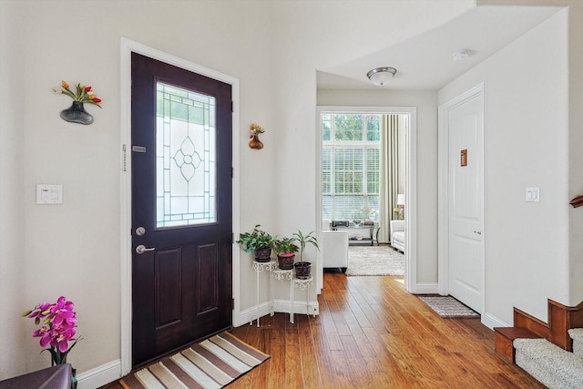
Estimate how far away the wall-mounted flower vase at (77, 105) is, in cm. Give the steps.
Edges: (62, 80), (91, 123)
True size ~ 31.7 cm
Size in pixels = sqrt((91 - 62)**2 + (123 - 80)**2) = 52 px
Focal length ~ 290 px
Depth = focal length * true size / size in pixels = 290 * 31.7 / 52 = 176.8 cm
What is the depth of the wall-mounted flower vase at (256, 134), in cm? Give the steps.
Edges: (257, 124), (256, 149)
True size ~ 24.3 cm
Size in pixels = sqrt((257 - 256)**2 + (149 - 124)**2) = 25 px
Depth = focal length * true size / size in pixels = 290 * 24.3 / 25 = 281.9 cm
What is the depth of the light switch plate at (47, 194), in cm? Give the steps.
Edges: (35, 194), (62, 194)
True size ~ 15.7 cm
Size in pixels = 62 - 35 = 27 px
Depth = focal length * true size / size in pixels = 290 * 15.7 / 27 = 168.6 cm
